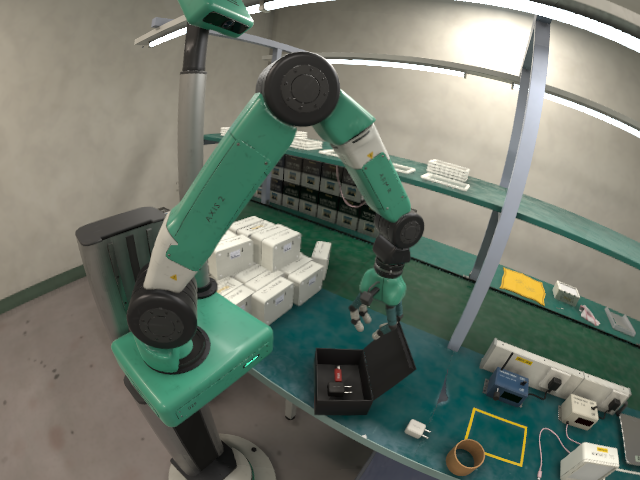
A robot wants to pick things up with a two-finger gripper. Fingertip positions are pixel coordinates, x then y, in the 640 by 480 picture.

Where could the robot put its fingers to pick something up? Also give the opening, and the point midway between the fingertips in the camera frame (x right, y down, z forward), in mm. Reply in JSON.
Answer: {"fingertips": [[408, 418], [417, 443]], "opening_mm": 79, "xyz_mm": [228, 467, 586]}

